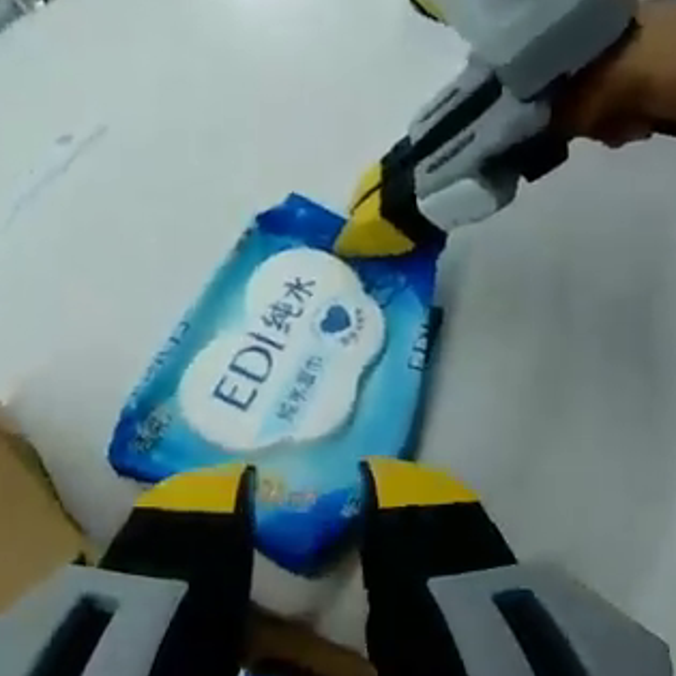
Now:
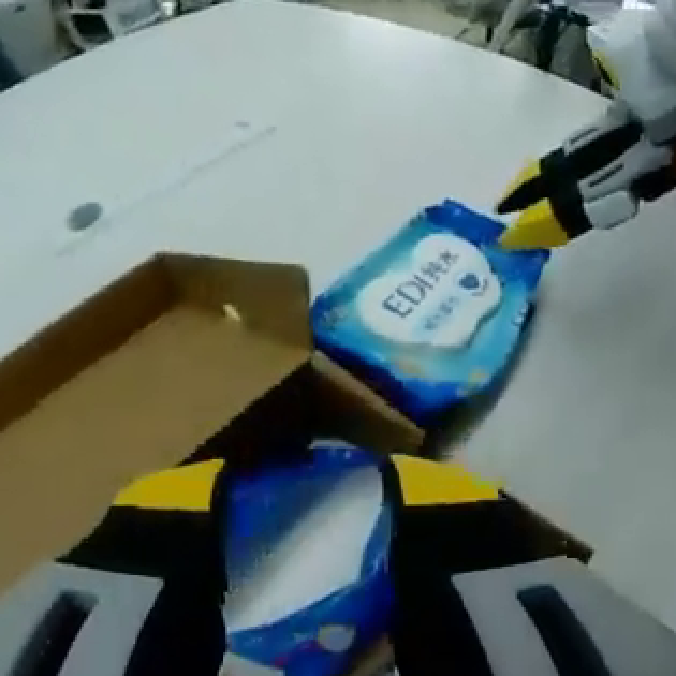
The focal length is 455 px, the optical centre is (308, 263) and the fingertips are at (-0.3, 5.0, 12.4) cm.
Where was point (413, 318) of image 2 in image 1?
[259, 407]
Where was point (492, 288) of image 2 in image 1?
[371, 320]
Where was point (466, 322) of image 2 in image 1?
[340, 392]
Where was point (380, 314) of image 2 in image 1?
[213, 410]
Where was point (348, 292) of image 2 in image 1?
[166, 384]
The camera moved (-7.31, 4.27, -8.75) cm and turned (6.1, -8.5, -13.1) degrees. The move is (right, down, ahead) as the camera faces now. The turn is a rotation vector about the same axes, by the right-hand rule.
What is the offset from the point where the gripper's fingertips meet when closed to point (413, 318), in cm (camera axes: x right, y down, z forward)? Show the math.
Match in image 1: (259, 407)
Lens distortion: small
Without the rotation = (259, 407) rotated by (-6.1, 8.5, 13.1) degrees = (288, 452)
Shift in y = 452 - 318 = 134 px
Pixels from centre = 452 - 263 = 189 px
Depth = (focal length · move down - pixels from centre · move ahead) / shift = (455 · 4.27 - 189 · (-8.75)) / 134 = (1942.85 - (-1653.75)) / 134 = 3596.6 / 134 = 26.8 cm
Right of the camera = (x - centre x) · depth / focal length = (413 - 308) · 26.8 / 455 = 6.2 cm
Down from the camera = (y - centre y) · depth / focal length = (318 - 263) · 26.8 / 455 = 3.2 cm
Offset = (right, down, depth) - fingertips = (6.2, 3.2, 26.8) - (-0.3, 5.0, 12.4) = (6.5, -1.8, 14.4) cm
Would the fingertips close on that exact spot? no
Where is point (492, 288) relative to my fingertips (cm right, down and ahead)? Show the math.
Match in image 1: (371, 320)
Lens distortion: small
Without the rotation = (371, 320) rotated by (-6.1, 8.5, 13.1) degrees = (422, 394)
Shift in y = 394 - 288 = 106 px
Pixels from centre = 394 - 263 = 131 px
Depth = (focal length · move down - pixels from centre · move ahead) / shift = (455 · 4.27 - 131 · (-8.75)) / 106 = (1942.85 - (-1146.25)) / 106 = 3089.1 / 106 = 29.1 cm
Right of the camera ≈ 12.5 cm
Down from the camera ≈ 1.7 cm
Offset = (right, down, depth) - fingertips = (12.5, 1.7, 29.1) - (-0.3, 5.0, 12.4) = (12.8, -3.3, 16.7) cm
Would the fingertips close on that exact spot? no
